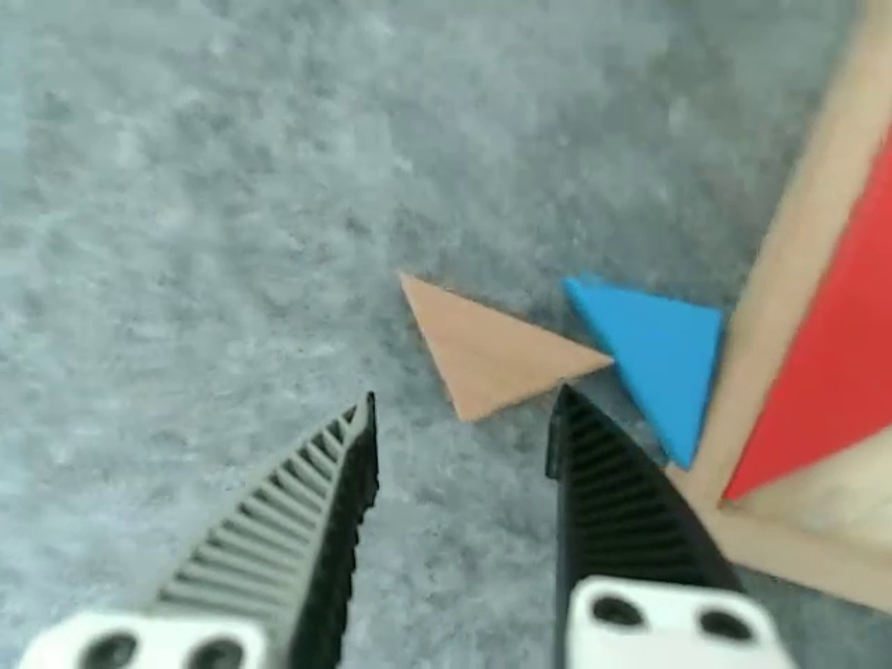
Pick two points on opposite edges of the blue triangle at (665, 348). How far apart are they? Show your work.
True size ≈ 2.4 cm
Edge pixels: (620, 377), (721, 313)
Apparent size = √((721 - 620)² + (377 - 313)²) = 120 px
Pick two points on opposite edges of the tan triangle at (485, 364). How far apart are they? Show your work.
True size ≈ 2.4 cm
Edge pixels: (463, 420), (506, 314)
Apparent size = √((506 - 463)² + (420 - 314)²) = 114 px
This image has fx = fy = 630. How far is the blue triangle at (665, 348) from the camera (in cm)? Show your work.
Distance = focal length × true size / apparent size = 630 × 2.4 / 120 = 12.6 cm
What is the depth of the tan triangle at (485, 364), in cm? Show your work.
Distance = focal length × true size / apparent size = 630 × 2.4 / 114 = 13.3 cm
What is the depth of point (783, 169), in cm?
13.4
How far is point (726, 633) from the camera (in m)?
0.074
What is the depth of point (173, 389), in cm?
13.9
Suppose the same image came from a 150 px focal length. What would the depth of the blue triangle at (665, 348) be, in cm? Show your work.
Distance = focal length × true size / apparent size = 150 × 2.4 / 120 = 3.0 cm
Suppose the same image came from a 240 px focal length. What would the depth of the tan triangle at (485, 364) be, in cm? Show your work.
Distance = focal length × true size / apparent size = 240 × 2.4 / 114 = 5.1 cm
